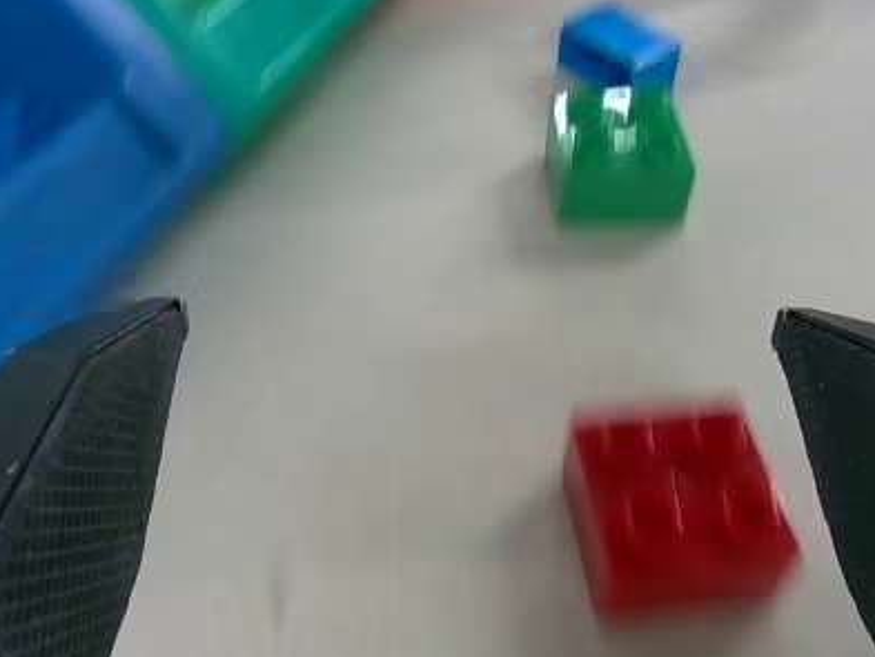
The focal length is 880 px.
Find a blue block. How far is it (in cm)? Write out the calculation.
Position in the image: (617, 43)
Opposite edges: (560, 42), (680, 47)
Size in the image = √((680 - 560)² + (47 - 42)²) = 120 px
Physical size ≈ 3.5 cm
Distance from the camera = focal length · physical size / size in the image = 880 · 3.5 / 120 = 25.7 cm
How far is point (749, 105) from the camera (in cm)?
24.5
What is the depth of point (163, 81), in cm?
19.5
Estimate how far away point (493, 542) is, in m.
0.159
